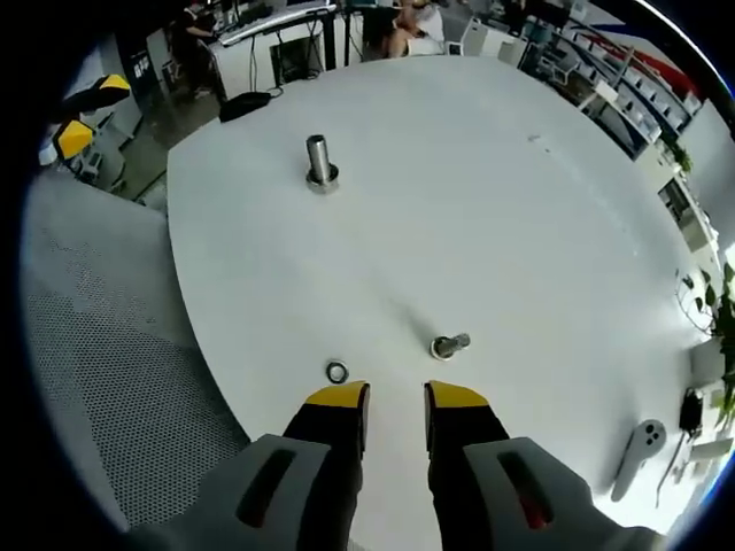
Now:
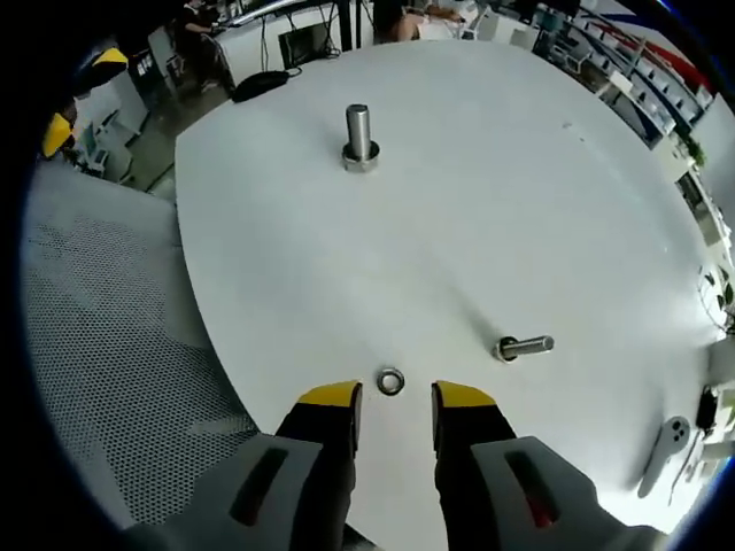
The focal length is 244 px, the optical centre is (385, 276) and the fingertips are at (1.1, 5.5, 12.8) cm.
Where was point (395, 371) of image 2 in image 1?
[341, 363]
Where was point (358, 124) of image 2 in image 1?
[317, 153]
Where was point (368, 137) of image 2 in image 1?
[326, 163]
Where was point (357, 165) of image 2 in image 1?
[319, 188]
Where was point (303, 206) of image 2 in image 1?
[273, 223]
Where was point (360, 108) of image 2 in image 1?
[318, 138]
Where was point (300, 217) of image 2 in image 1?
[270, 233]
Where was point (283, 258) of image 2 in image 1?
[256, 269]
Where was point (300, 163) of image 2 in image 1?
[272, 184]
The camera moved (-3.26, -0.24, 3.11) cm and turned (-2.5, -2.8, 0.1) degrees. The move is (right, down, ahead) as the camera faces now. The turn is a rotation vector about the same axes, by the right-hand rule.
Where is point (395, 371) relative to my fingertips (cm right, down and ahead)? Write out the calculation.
Match in image 1: (341, 363)
Lens distortion: too large to triangulate
Estimated depth ~ 15.8 cm
Right of the camera ~ 0.7 cm
Down from the camera ~ 6.6 cm
Offset = (right, down, depth) - fingertips = (0.7, 6.6, 15.8) - (1.1, 5.5, 12.8) = (-0.4, 1.1, 3.0) cm
Between the fingers? no
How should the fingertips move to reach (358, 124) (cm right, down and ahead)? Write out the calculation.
Match in image 1: (317, 153)
Lens distortion: too large to triangulate
Estimated depth ~ 17.0 cm
Right of the camera ~ -2.2 cm
Down from the camera ~ -12.4 cm
Offset = (right, down, depth) - fingertips = (-2.2, -12.4, 17.0) - (1.1, 5.5, 12.8) = (-3.3, -17.9, 4.2) cm
Between the fingers? no
